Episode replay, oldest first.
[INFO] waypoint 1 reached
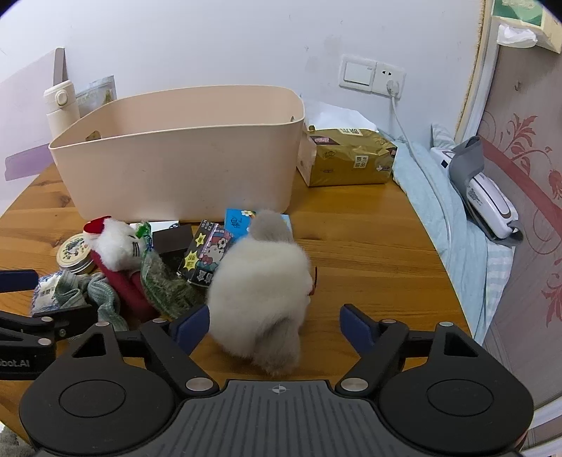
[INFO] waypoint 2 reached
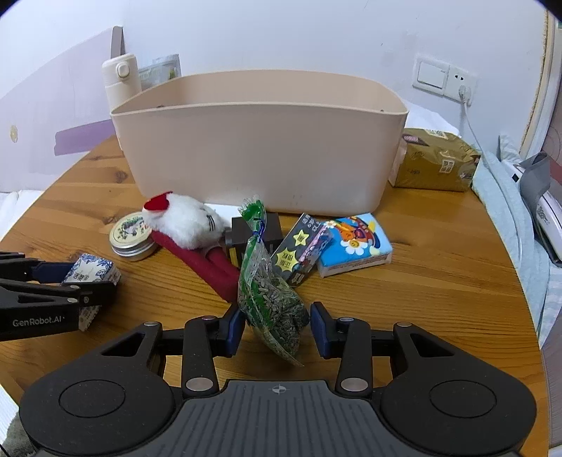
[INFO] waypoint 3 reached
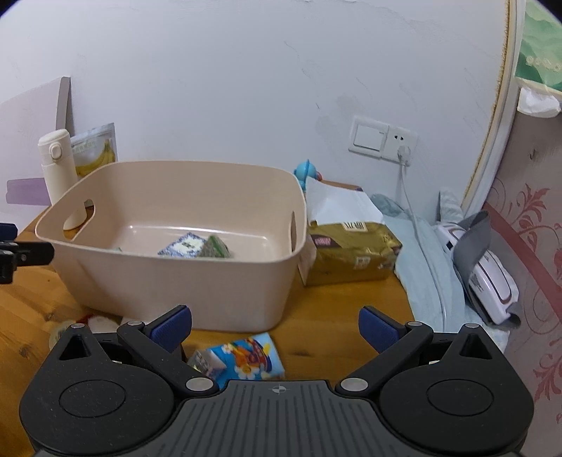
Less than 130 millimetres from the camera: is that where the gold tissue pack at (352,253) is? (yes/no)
no
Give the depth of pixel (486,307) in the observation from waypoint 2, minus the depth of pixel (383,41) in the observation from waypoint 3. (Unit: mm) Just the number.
-231
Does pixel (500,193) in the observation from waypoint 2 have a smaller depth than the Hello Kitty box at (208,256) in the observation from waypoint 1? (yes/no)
no
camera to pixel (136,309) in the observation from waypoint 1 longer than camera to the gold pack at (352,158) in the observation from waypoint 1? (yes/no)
no
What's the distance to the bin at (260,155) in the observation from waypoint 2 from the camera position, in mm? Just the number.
205
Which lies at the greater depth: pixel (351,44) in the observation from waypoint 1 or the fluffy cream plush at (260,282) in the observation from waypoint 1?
pixel (351,44) in the observation from waypoint 1
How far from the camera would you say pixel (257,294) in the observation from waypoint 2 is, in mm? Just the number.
120
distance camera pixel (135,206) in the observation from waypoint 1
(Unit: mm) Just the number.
251
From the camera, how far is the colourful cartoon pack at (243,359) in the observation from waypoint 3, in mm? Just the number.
229
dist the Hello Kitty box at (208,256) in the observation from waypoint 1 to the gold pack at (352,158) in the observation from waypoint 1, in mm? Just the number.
234
